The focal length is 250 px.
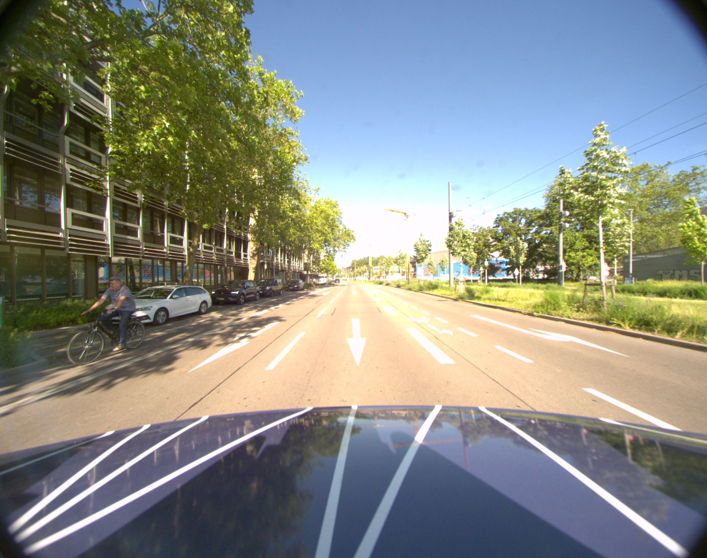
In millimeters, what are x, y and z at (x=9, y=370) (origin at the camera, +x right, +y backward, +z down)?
(-6653, -4778, 1717)

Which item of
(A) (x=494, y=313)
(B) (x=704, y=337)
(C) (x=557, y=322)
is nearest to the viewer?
(B) (x=704, y=337)

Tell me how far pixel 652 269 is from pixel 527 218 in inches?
869

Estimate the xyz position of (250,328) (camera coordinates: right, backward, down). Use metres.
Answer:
(-3.83, -9.09, 1.70)

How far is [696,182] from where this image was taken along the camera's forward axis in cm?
3750

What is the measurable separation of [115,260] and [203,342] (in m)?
17.9

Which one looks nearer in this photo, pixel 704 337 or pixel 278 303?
pixel 704 337

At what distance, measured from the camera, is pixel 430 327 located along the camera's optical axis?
7.93m

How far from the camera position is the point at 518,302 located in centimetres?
1283

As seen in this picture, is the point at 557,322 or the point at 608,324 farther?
the point at 557,322

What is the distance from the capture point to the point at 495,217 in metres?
55.3

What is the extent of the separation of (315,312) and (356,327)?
452cm

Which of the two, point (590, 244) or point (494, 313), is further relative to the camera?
point (590, 244)

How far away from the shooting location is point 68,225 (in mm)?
13824

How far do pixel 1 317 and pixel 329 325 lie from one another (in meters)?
8.65

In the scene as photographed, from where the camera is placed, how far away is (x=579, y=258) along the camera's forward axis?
36179 mm

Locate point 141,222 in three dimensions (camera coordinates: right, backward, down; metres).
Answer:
(-16.04, -18.67, -4.43)

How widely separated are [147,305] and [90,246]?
417 inches

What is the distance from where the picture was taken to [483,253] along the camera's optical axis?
186 feet

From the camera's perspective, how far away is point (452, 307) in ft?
41.5

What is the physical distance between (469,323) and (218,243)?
35.7 meters

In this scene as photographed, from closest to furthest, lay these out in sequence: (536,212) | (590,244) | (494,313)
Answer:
(494,313) → (590,244) → (536,212)

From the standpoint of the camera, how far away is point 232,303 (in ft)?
51.1
